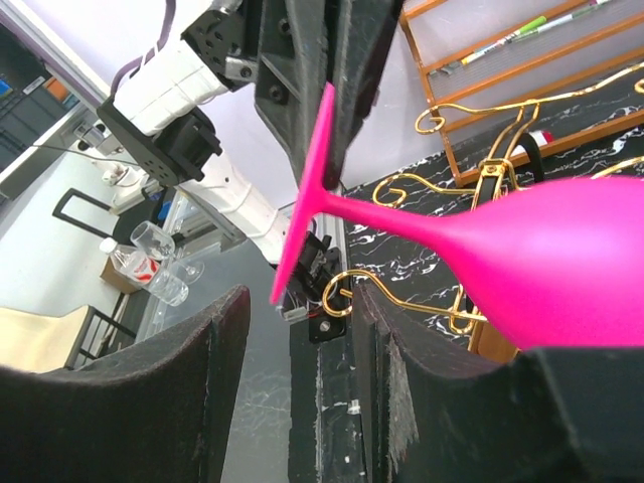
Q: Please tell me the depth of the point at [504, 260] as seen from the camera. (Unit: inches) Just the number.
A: 5.0
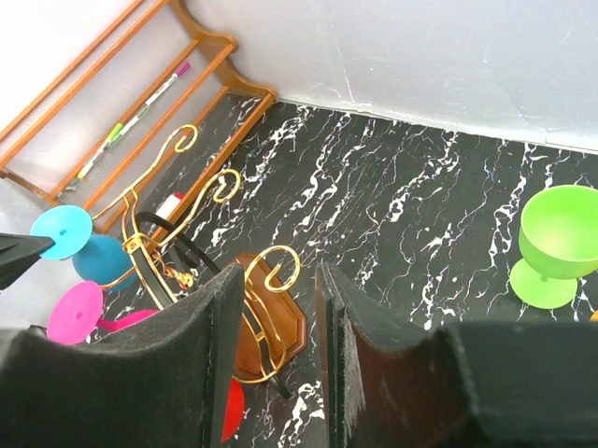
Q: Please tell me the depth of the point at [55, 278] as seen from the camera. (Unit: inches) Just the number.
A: 31.7
